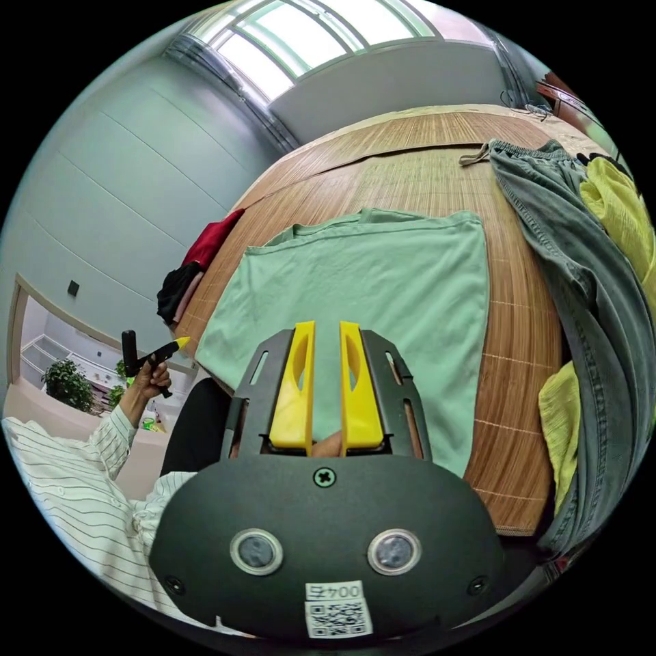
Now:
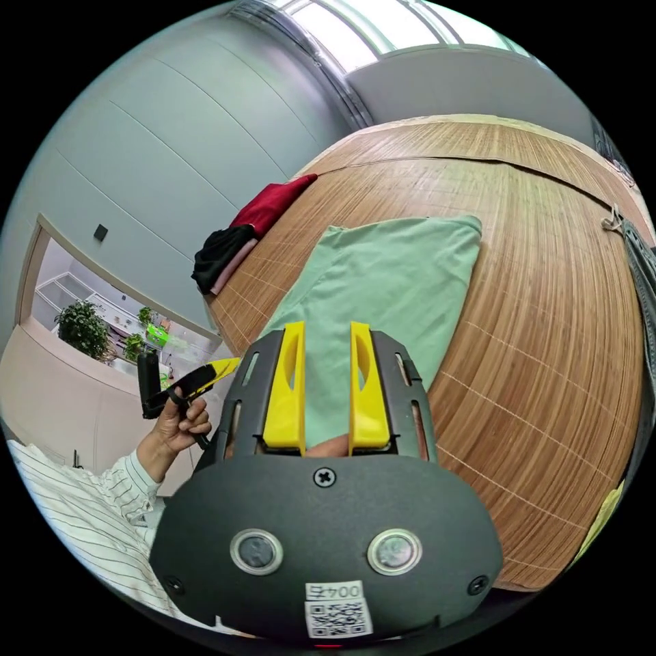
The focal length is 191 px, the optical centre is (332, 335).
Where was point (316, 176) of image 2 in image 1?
[243, 210]
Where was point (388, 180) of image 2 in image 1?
[286, 201]
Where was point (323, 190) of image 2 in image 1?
[246, 221]
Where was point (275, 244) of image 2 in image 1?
[217, 272]
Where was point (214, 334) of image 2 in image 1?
[188, 367]
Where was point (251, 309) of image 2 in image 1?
[199, 321]
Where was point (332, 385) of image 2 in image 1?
[237, 344]
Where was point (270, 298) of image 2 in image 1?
[210, 309]
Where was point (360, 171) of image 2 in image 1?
[272, 198]
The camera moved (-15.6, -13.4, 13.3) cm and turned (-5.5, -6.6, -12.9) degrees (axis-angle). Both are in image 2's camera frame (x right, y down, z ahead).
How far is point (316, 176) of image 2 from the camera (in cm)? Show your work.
In image 1: (243, 210)
Lens distortion: too large to triangulate
Depth by eye ≈ 76.5 cm
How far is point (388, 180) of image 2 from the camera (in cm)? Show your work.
In image 1: (286, 201)
Lens distortion: too large to triangulate
Depth by eye ≈ 46.8 cm
